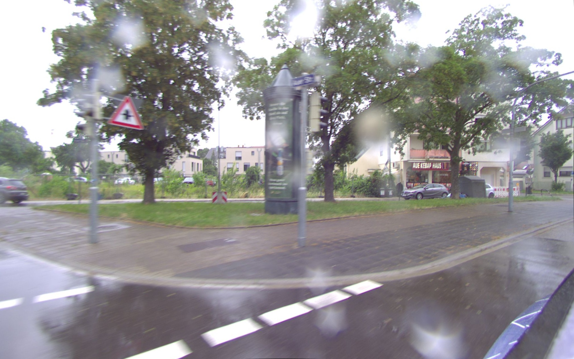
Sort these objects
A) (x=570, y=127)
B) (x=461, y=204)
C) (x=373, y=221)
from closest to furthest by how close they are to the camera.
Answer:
(x=373, y=221), (x=461, y=204), (x=570, y=127)

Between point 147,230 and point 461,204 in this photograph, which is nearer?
point 147,230

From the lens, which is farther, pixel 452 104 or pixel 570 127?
pixel 570 127

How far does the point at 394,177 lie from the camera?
97.7 ft

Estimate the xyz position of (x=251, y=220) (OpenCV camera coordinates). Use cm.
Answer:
(-89, 121, 840)

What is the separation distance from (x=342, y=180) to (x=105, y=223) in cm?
2840

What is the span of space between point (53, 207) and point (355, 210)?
504 inches

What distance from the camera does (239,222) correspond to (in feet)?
27.1

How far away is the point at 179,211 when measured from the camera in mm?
11245

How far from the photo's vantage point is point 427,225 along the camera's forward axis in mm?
8771

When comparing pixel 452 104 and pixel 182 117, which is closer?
pixel 182 117

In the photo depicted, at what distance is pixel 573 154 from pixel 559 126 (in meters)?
8.43

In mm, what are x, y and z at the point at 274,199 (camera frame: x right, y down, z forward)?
(-307, 786, 10447)

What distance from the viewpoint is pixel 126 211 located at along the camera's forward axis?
36.7 feet

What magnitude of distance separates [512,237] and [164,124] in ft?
40.5

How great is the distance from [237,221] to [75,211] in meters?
7.41

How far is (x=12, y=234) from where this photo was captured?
743 cm

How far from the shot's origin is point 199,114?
532 inches

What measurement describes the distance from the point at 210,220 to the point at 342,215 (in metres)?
4.34

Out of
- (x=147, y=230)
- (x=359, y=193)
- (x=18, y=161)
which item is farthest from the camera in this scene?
(x=18, y=161)

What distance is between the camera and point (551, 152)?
40.1 m

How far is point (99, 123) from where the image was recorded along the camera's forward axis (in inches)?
268

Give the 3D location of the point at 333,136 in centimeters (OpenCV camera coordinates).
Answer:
(248, -185, 1457)
